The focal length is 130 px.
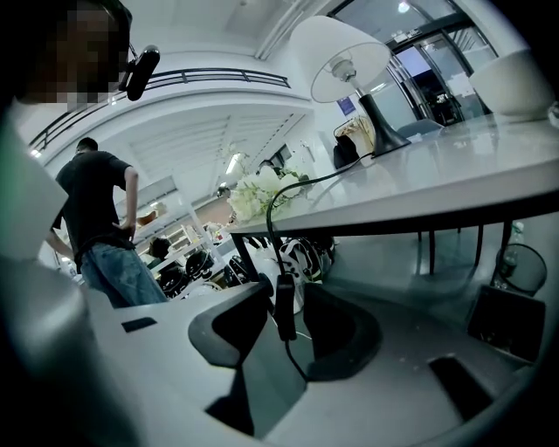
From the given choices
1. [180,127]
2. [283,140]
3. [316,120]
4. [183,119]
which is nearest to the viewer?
[183,119]

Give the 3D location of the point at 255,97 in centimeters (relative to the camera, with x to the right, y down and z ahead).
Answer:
(-49.5, -218.9, 184.3)

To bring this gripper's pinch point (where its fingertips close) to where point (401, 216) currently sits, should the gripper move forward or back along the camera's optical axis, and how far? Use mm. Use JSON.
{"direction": "back", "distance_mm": 54}

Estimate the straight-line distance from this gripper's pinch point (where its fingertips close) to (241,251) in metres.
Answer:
0.556

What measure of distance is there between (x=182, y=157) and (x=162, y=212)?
2224mm

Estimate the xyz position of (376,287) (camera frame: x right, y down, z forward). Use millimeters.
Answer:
(575, 422, 671)

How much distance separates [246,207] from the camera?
25.4 centimetres

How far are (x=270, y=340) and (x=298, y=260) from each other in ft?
1.865

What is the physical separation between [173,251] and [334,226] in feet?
5.979

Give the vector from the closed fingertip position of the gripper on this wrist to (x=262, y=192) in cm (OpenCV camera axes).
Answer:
(-3.0, -10.1, 12.3)

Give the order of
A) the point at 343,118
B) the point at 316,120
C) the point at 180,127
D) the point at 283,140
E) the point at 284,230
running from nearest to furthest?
the point at 284,230 → the point at 180,127 → the point at 343,118 → the point at 316,120 → the point at 283,140

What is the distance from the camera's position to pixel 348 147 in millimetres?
2451

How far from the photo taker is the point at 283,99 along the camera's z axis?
2.219m

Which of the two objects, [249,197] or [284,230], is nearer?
[284,230]

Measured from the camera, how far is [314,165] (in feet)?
10.578

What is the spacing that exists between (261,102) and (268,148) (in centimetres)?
277.2

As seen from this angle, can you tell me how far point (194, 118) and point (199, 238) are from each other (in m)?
1.773

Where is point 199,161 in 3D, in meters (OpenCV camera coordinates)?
(-2.319, -1.606, 3.157)

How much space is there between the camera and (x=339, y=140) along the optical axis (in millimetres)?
2494

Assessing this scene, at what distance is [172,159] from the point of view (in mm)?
2320

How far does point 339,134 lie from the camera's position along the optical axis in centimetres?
246.0

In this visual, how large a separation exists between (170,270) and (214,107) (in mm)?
2323

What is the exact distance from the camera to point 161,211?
3.717ft

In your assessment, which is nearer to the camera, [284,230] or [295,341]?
[284,230]

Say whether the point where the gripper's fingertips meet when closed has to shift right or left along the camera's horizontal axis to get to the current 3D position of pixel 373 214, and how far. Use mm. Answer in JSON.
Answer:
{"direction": "right", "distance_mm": 48}

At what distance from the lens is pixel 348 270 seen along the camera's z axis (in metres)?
0.938

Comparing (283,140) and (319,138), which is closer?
(319,138)
